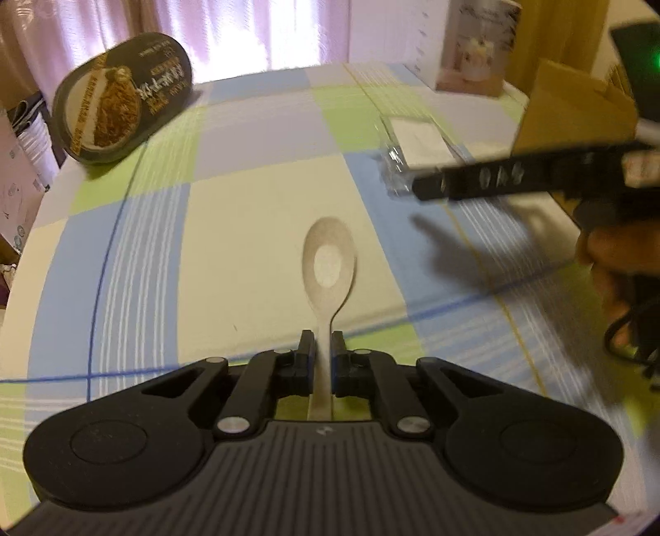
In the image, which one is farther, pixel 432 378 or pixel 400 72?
pixel 400 72

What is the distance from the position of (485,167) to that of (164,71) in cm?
38.8

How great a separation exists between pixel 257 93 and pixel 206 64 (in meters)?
0.975

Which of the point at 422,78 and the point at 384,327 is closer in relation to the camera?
the point at 384,327

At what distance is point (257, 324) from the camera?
183 millimetres

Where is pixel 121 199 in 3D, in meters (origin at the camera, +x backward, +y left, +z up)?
(-0.250, 0.198, 0.062)

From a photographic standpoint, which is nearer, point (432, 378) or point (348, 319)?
point (432, 378)

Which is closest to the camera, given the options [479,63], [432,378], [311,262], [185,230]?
[432,378]

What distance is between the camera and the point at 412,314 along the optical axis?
0.616 ft

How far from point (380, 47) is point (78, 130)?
0.993m

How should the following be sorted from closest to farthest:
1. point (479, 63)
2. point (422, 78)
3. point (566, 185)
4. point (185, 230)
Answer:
1. point (566, 185)
2. point (185, 230)
3. point (479, 63)
4. point (422, 78)

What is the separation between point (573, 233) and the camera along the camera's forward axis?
23.4 centimetres

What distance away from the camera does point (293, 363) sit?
0.110 meters

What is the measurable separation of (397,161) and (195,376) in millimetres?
214

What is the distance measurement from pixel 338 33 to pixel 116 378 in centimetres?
138.5

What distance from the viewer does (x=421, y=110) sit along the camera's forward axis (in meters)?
0.353

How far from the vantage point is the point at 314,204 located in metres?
0.244

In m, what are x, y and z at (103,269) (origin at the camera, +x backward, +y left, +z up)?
(-0.203, 0.179, -0.005)

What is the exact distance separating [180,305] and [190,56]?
1252 mm

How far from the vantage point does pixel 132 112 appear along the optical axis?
10.99 inches

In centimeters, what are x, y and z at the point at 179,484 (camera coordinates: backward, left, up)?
(-4.0, 2.6, -3.9)

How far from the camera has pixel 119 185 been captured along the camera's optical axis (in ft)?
0.862

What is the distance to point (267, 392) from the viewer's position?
0.077m
